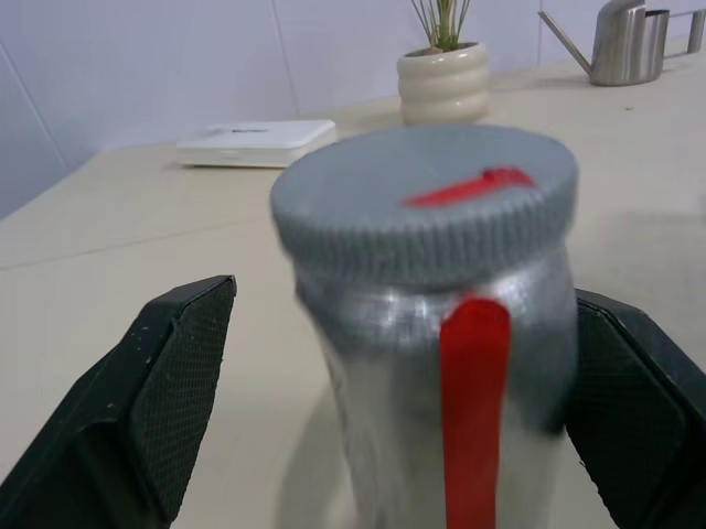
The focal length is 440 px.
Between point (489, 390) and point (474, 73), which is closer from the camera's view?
point (489, 390)

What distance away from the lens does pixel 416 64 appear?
0.437m

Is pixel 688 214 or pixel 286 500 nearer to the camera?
pixel 286 500

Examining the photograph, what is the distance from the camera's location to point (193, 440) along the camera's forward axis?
0.074m

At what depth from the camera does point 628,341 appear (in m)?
0.067

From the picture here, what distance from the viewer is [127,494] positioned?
61 millimetres

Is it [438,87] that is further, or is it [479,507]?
[438,87]

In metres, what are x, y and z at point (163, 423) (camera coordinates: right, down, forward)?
(-0.028, 0.024, 0.065)

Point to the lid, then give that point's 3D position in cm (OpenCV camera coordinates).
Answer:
(425,198), at (1.0, -1.0, 6.2)

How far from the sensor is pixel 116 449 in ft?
0.190

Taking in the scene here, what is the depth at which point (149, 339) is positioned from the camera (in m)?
0.067

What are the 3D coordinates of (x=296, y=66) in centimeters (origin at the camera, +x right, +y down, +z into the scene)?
(-8.4, -29.3, 63.1)

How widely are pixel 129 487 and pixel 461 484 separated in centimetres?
4.9

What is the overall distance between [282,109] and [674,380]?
0.678 m

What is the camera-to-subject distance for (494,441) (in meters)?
0.066

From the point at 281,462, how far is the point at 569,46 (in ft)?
1.872

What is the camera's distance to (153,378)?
0.062m

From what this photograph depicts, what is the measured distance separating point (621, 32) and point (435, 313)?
0.565m
